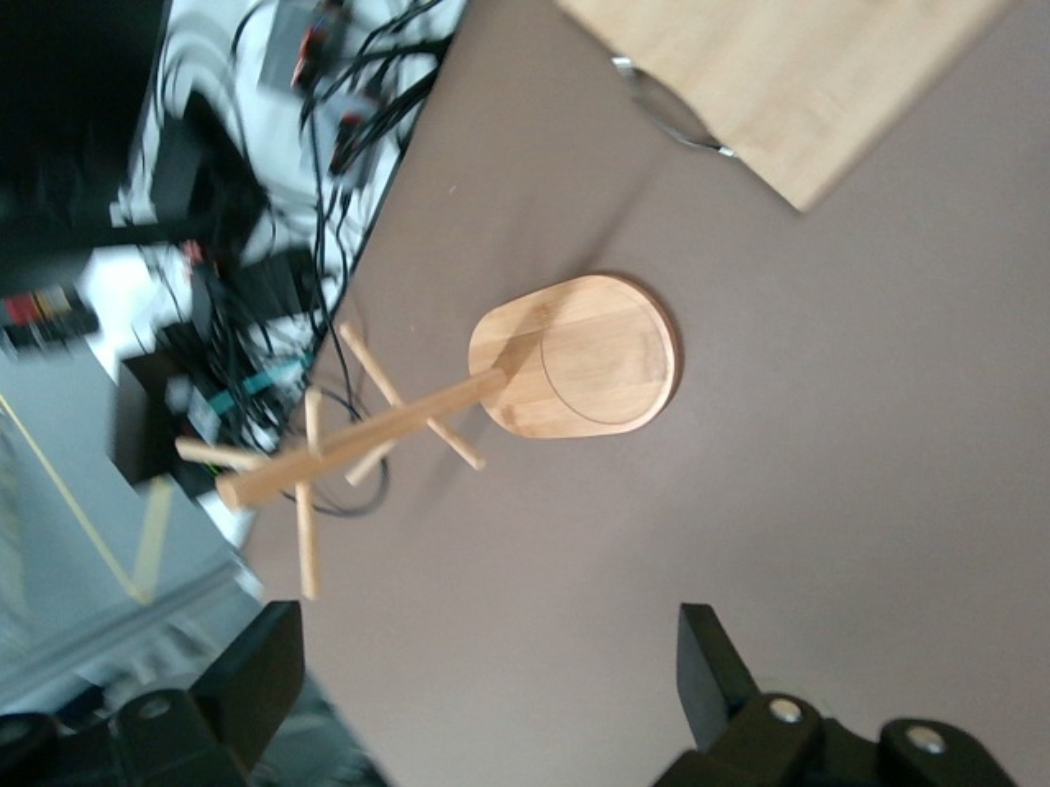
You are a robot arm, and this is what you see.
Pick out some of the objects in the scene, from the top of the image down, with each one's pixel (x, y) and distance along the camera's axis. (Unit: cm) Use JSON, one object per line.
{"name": "black monitor", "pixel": [76, 76], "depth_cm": 61.0}
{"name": "wooden board", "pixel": [799, 90], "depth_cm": 39.3}
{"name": "black power adapter", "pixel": [283, 284], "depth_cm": 75.4}
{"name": "wooden board", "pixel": [588, 354], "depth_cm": 54.9}

